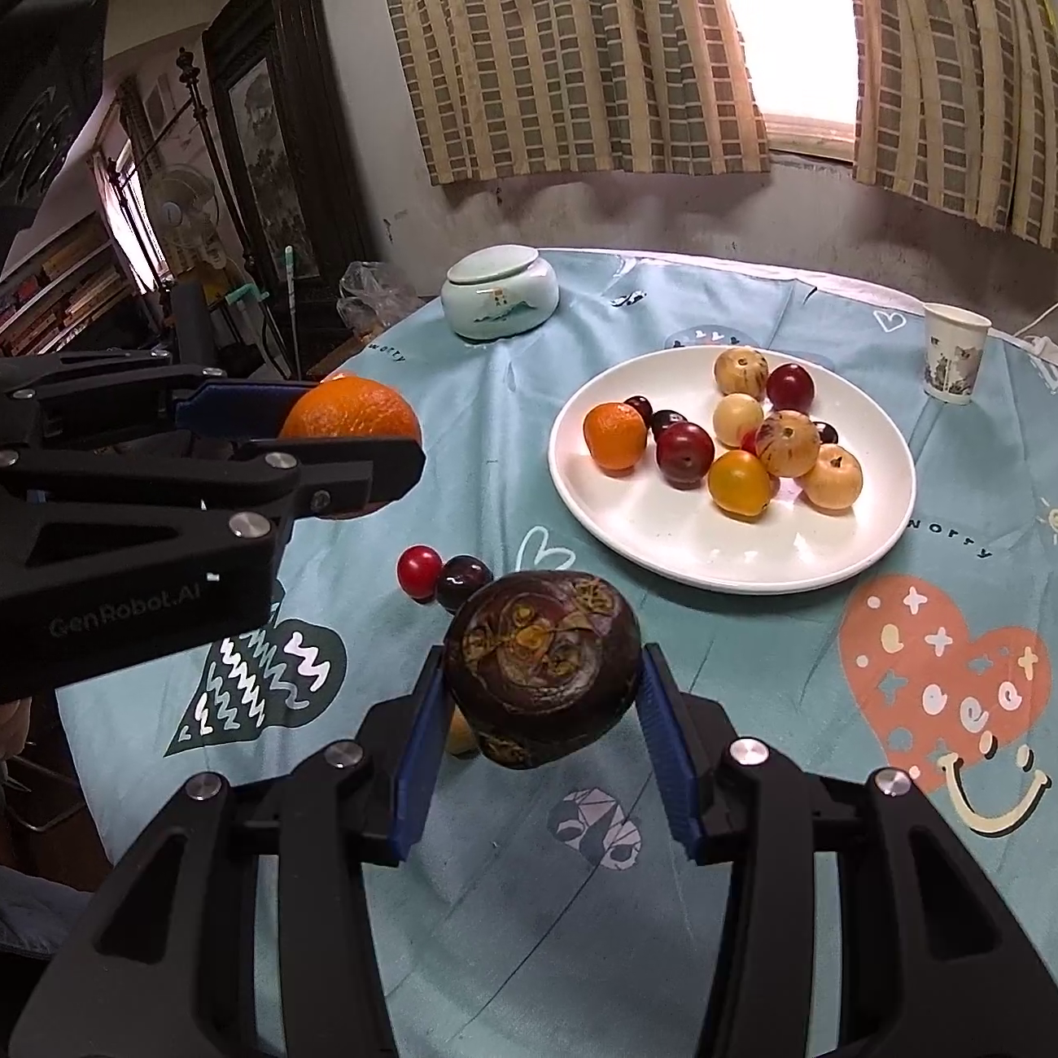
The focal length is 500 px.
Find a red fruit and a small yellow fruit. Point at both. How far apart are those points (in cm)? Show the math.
Red fruit: pixel (421, 563), depth ≈ 29.8 cm
Small yellow fruit: pixel (738, 413), depth ≈ 32.4 cm
Offset in the image plane ≈ 23.2 cm
Depth offset = 32.4 - 29.8 = 2.6 cm
Distance = √(offset in the image plane² + depth offset²) = √(23.2² + 2.6²) = 23.3 cm
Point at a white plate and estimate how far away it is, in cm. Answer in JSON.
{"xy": [670, 531], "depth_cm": 30.1}
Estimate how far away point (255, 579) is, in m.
0.065
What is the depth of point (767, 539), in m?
0.283
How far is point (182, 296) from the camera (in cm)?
147.4
